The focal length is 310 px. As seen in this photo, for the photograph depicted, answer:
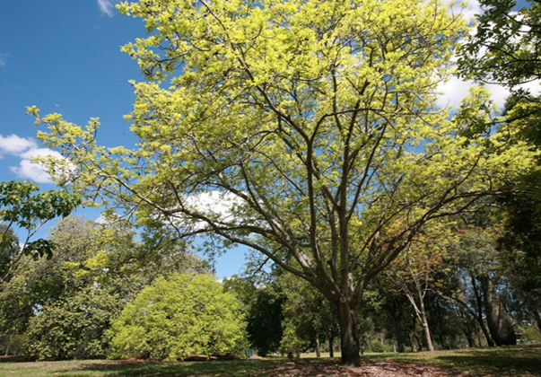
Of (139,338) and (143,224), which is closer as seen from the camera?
(143,224)

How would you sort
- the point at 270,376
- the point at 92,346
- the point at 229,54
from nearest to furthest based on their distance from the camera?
the point at 229,54 → the point at 270,376 → the point at 92,346

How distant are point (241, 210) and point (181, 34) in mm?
6536

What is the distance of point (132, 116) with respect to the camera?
8.05 m

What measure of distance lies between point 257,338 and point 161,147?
95.4 feet

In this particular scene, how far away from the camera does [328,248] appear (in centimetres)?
1315

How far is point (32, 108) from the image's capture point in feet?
20.7

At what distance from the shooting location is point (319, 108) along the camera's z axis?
980cm

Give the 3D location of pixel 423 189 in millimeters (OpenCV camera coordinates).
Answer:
(4826, 42, 9852)

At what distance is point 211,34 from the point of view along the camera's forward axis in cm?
561

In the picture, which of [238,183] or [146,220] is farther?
[238,183]

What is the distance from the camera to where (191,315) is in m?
17.1

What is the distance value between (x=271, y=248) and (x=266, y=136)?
4812 millimetres

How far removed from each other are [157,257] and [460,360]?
1004 centimetres

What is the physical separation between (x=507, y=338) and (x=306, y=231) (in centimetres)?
1710

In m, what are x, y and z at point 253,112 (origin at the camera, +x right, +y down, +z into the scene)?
(-0.44, -1.94, 8.00)

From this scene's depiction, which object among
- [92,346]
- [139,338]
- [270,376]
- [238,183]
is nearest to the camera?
[270,376]

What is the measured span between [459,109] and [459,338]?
49168 mm

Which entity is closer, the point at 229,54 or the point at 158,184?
the point at 229,54

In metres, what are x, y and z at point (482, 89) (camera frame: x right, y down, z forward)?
(5.31, -2.49, 7.85)

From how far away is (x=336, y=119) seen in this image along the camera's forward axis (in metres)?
8.28

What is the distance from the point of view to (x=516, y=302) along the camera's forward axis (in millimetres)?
24594

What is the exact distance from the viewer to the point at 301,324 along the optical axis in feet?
67.5
